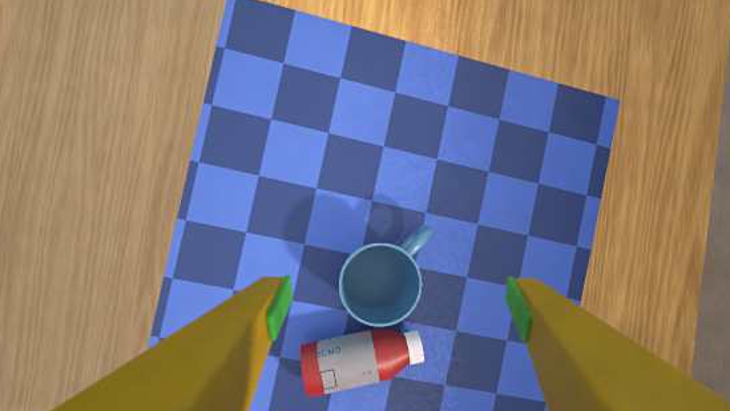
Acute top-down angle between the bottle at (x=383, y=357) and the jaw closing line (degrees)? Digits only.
10
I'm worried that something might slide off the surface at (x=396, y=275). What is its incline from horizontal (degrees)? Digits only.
0
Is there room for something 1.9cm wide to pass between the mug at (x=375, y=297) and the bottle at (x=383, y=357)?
nope
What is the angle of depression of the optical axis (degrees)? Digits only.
85
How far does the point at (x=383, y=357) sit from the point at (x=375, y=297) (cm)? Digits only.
6.5
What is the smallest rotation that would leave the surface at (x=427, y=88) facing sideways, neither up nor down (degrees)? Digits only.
90
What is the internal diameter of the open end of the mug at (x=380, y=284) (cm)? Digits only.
6.7
